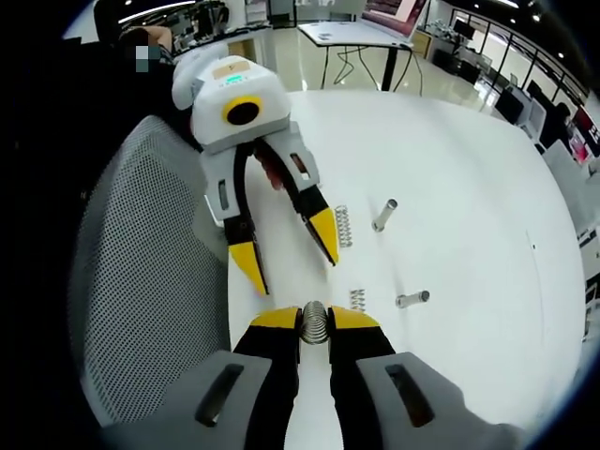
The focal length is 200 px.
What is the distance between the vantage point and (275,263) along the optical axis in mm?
235

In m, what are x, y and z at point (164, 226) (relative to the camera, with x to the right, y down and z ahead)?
(-0.166, 0.006, 0.188)

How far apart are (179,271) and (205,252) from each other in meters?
0.052

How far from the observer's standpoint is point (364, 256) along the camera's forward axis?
235 millimetres

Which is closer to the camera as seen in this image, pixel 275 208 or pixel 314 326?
pixel 314 326

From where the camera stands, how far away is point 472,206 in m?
0.261

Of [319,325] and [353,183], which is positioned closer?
[319,325]

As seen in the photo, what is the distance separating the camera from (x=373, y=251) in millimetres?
237

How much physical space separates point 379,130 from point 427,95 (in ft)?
8.838

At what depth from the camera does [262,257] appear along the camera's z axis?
24.0cm

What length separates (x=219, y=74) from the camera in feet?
0.294

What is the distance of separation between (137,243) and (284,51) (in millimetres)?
2961

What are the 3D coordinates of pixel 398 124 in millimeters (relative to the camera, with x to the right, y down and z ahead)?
(197, -210, 358)

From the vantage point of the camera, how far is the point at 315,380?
0.554 ft

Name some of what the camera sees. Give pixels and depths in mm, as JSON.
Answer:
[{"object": "small spring", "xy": [315, 322], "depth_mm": 108}]

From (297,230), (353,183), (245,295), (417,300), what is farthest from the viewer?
(353,183)

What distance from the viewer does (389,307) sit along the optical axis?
0.204m

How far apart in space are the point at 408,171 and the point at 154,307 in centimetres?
40.6
